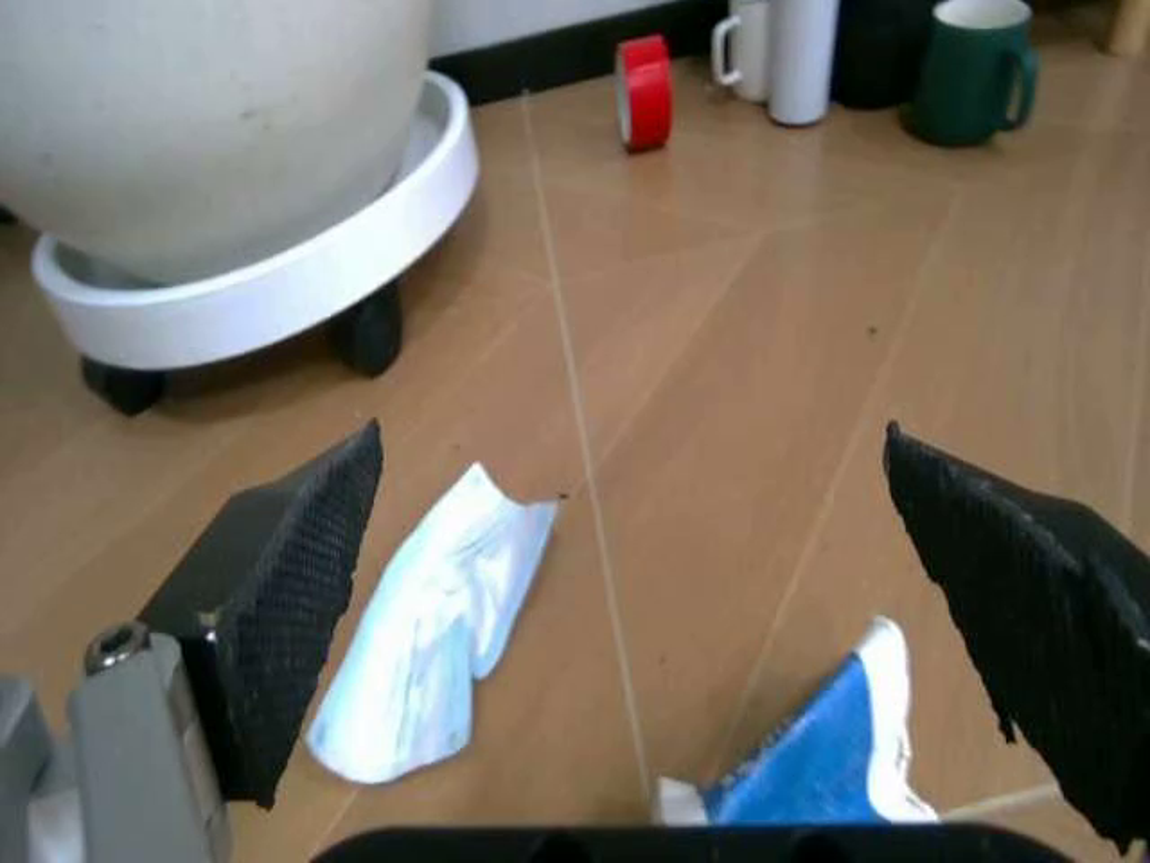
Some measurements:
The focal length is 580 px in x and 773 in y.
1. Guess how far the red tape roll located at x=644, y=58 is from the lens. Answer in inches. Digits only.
25.9
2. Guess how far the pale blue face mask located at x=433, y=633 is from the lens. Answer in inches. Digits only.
13.1
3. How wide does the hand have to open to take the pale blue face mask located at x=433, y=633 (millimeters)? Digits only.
77
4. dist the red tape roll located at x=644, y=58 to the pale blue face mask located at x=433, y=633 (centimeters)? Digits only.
54.4
